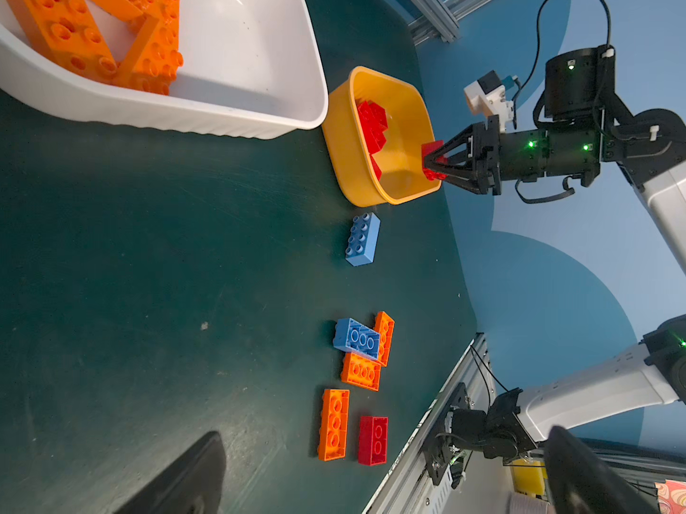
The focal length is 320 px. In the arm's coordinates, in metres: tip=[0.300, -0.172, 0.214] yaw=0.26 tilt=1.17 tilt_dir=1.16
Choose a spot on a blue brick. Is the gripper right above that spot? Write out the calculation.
Blue brick: pixel (364, 232)
Going straight down, the gripper lands at: (123, 396)
Error right in the picture: about 0.212 m
Error up in the picture: about 0.169 m
Picture right, in the arm's axes = (cos(yaw), sin(yaw)) = (cos(0.26), sin(0.26)) = (0.966, 0.257)
Picture up, in the arm's axes = (-sin(yaw), cos(yaw)) = (-0.257, 0.966)
Move = error right * picture right + error up * picture up = 0.212 * (0.966, 0.257) + 0.169 * (-0.257, 0.966) = (0.161, 0.218) m
Target = tip + move = (0.300, -0.172) + (0.161, 0.218) = (0.461, 0.046) m
Length of the move = sqrt(0.161^2 + 0.218^2) = 0.271 m
Lined up (within 0.02 m)? 0.271 >= 0.02, so no
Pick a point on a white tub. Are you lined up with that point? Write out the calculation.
White tub: pixel (250, 88)
Going straight down, the gripper lands at: (123, 396)
Error right in the picture: about 0.043 m
Error up in the picture: about 0.264 m
Picture right, in the arm's axes = (cos(yaw), sin(yaw)) = (cos(0.26), sin(0.26)) = (0.966, 0.257)
Picture up, in the arm's axes = (-sin(yaw), cos(yaw)) = (-0.257, 0.966)
Move = error right * picture right + error up * picture up = 0.043 * (0.966, 0.257) + 0.264 * (-0.257, 0.966) = (-0.026, 0.266) m
Target = tip + move = (0.300, -0.172) + (-0.026, 0.266) = (0.274, 0.094) m
Length of the move = sqrt((-0.026)^2 + 0.266^2) = 0.267 m
Lined up (within 0.02 m)? 0.267 >= 0.02, so no
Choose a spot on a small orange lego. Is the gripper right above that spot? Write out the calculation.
Small orange lego: pixel (335, 408)
Going straight down, the gripper lands at: (123, 396)
Error right in the picture: about 0.197 m
Error up in the picture: about -0.023 m
Picture right, in the arm's axes = (cos(yaw), sin(yaw)) = (cos(0.26), sin(0.26)) = (0.966, 0.257)
Picture up, in the arm's axes = (-sin(yaw), cos(yaw)) = (-0.257, 0.966)
Move = error right * picture right + error up * picture up = 0.197 * (0.966, 0.257) + (-0.023) * (-0.257, 0.966) = (0.196, 0.028) m
Target = tip + move = (0.300, -0.172) + (0.196, 0.028) = (0.496, -0.144) m
Length of the move = sqrt(0.196^2 + 0.028^2) = 0.198 m
Lined up (within 0.02 m)? 0.198 >= 0.02, so no
